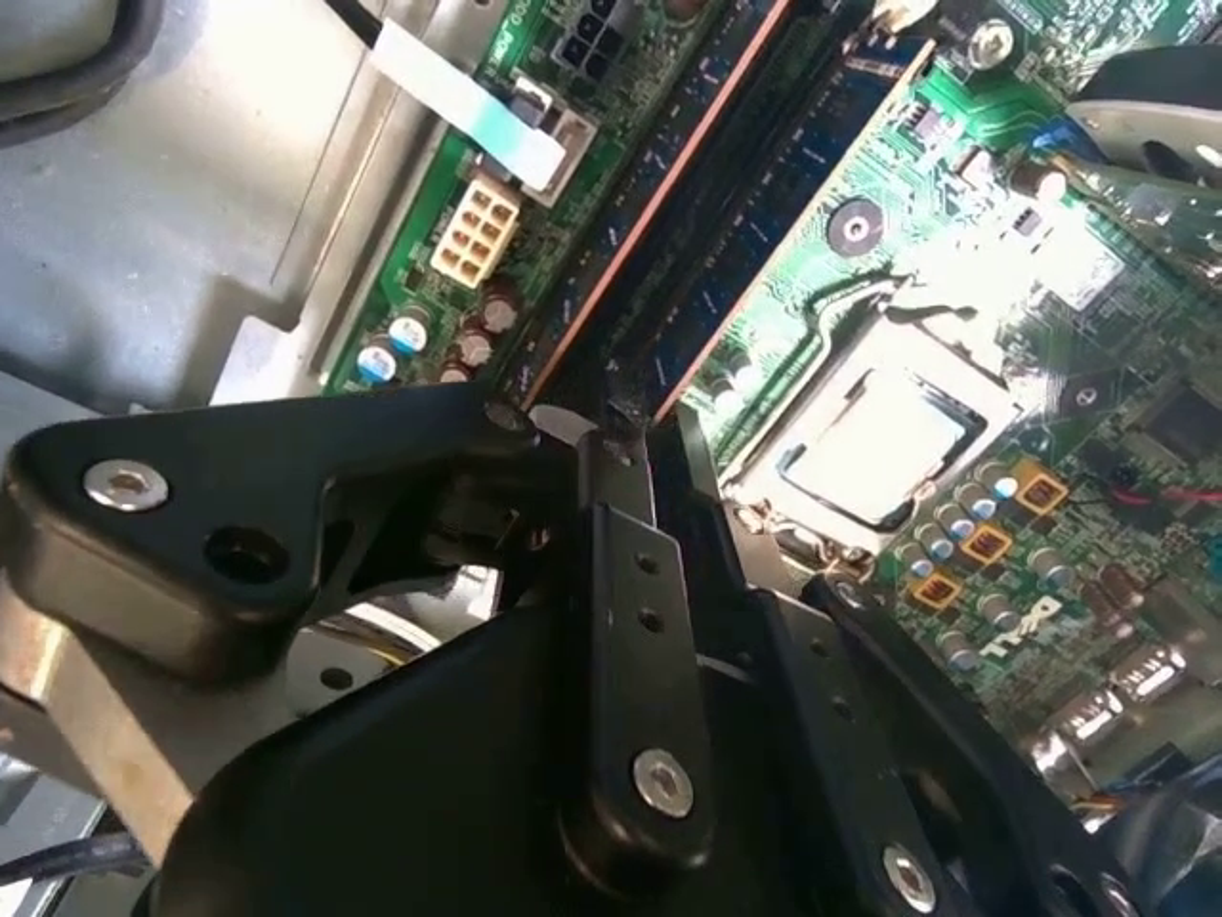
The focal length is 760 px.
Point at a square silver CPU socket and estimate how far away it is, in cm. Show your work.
Position in the image: (898, 411)
Endpoints: (787, 522), (957, 352)
Size in the image = √((957 − 787)² + (522 − 352)²) = 240 px
True size ≈ 5.7 cm
Distance = focal length × true size ÷ size in the image = 760 × 5.7 ÷ 240 = 18.1 cm
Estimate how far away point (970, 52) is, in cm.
14.3
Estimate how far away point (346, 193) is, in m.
0.165
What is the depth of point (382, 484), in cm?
8.9
